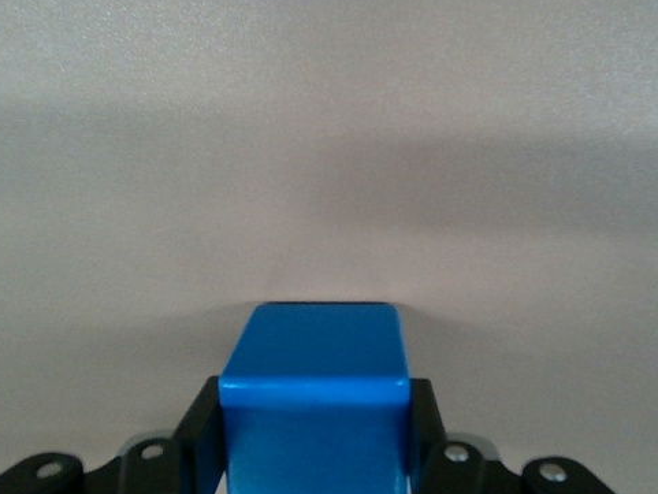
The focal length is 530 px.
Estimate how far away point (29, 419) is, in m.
0.192
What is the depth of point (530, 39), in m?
0.164
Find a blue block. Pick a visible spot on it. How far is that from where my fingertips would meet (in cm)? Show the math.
Where the fingertips would meet: at (322, 408), depth ≈ 16.4 cm
Blue block: at (313, 387), depth ≈ 13.3 cm
Forward = object depth − fingertip depth = 13.3 − 16.4 = -3.1 cm
Right of the fingertips ≈ 0.0 cm
Down from the fingertips ≈ -1.6 cm
Straight-line distance = √(forward² + right² + down²) = √((-3.1)² + 0.0² + (-1.6)²) = 3.5 cm
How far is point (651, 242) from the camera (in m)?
0.178
